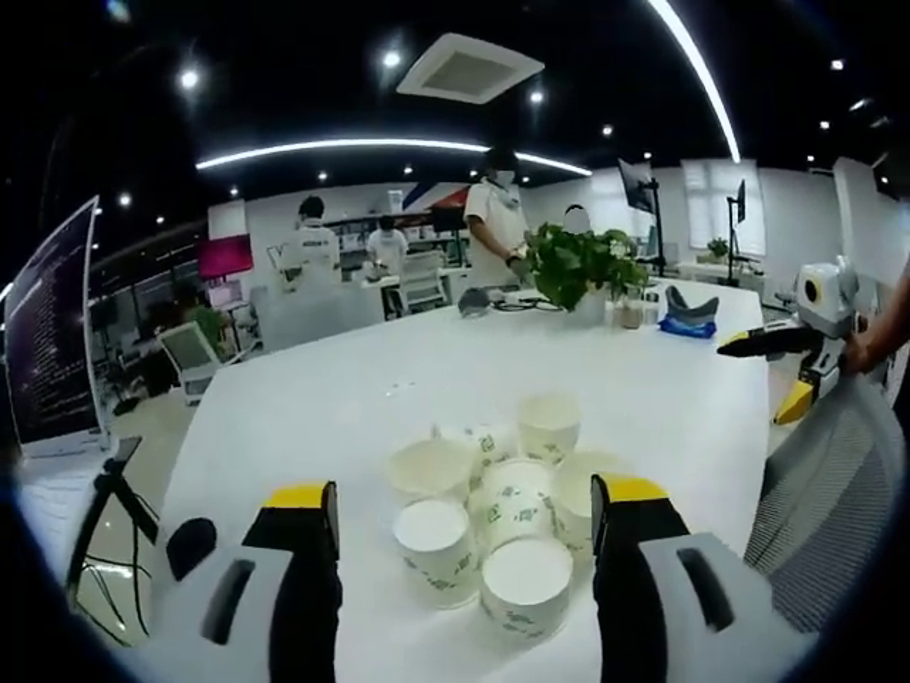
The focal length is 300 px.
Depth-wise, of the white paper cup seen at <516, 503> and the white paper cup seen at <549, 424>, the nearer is the white paper cup seen at <516, 503>.
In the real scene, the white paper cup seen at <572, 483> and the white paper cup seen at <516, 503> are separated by 1.9 in, point to point.
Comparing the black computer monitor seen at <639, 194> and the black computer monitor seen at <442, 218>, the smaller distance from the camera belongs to the black computer monitor seen at <639, 194>.
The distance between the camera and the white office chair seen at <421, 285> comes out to 120.7 in.
